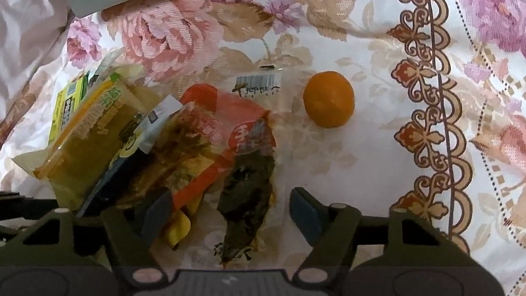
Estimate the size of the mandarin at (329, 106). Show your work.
Physical span ≈ 3.7 cm
Edges: (323, 72), (334, 128)
Apparent span = sqrt((334 - 323)^2 + (128 - 72)^2) = 57 px
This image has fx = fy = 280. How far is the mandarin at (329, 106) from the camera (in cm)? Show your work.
Depth = focal length * physical span / apparent span = 280 * 3.7 / 57 = 18.2 cm
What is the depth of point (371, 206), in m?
0.14
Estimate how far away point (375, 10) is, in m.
0.18
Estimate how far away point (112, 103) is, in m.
0.20
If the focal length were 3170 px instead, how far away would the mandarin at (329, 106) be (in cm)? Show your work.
Depth = focal length * physical span / apparent span = 3170 * 3.7 / 57 = 205.8 cm
